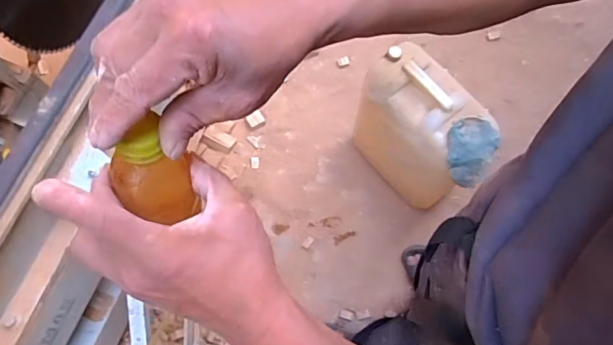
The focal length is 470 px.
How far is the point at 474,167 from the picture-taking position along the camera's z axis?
106.9 cm

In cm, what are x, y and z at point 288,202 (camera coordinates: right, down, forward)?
(-5.8, 9.7, 153.8)

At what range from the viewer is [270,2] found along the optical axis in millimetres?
282

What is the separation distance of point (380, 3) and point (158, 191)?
19.8 cm

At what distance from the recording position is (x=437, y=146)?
1099 millimetres

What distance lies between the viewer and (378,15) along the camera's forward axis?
316mm

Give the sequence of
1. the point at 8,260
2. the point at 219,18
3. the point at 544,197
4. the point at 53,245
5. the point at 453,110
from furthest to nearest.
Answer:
1. the point at 453,110
2. the point at 53,245
3. the point at 8,260
4. the point at 544,197
5. the point at 219,18

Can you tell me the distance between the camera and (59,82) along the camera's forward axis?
841 millimetres

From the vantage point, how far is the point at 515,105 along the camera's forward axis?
5.091 feet

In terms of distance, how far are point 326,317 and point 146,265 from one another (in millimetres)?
1191

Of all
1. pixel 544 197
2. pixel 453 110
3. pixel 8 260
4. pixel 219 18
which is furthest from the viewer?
pixel 453 110

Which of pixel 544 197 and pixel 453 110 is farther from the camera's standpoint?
pixel 453 110

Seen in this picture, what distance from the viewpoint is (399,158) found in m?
1.268

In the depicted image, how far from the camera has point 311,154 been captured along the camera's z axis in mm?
1585

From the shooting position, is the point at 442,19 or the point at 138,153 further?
the point at 442,19

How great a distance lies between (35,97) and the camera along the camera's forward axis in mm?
1115

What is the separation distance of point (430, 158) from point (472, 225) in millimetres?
717

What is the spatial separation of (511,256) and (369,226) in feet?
3.791

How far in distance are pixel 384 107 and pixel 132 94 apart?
0.953 meters

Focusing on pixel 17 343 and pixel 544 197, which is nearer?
pixel 544 197

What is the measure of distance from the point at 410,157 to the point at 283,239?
1.640ft

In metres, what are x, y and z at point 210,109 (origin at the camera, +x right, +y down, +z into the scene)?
(-0.058, -0.038, 0.287)

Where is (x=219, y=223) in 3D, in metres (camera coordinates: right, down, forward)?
(-0.056, 0.033, 0.304)
